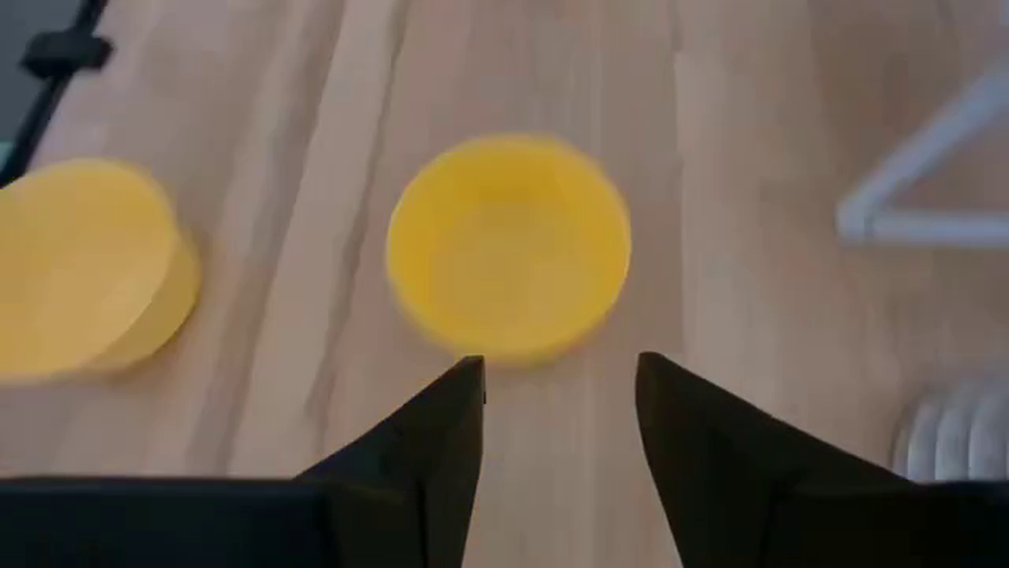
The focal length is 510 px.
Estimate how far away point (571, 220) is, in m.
0.286
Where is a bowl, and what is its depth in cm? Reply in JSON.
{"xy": [508, 245], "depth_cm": 29.5}
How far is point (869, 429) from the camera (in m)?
0.257
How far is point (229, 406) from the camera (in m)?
0.273
